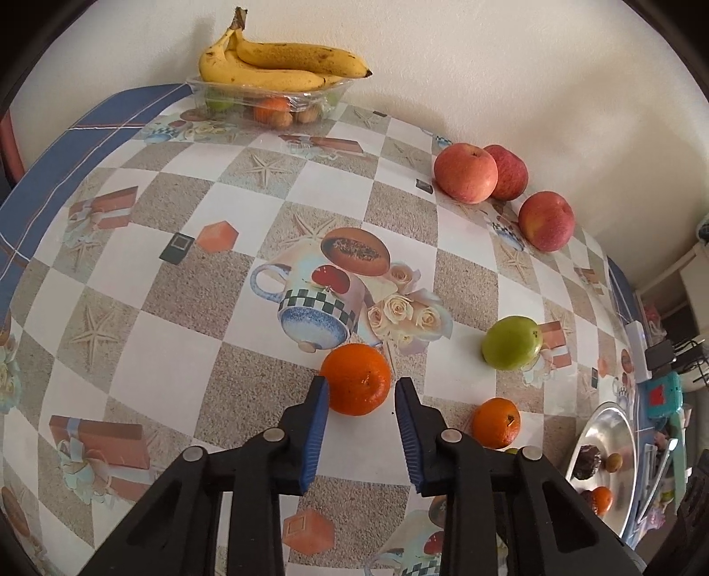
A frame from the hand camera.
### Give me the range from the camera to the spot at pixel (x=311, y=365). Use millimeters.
160 mm.

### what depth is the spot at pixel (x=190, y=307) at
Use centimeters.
15.0 cm.

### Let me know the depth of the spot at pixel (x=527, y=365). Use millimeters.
209 mm.

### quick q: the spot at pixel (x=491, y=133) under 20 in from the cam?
Yes.

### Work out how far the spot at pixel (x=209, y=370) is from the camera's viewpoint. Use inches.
5.5 in.

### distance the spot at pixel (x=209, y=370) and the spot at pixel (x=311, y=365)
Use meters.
0.062 m.

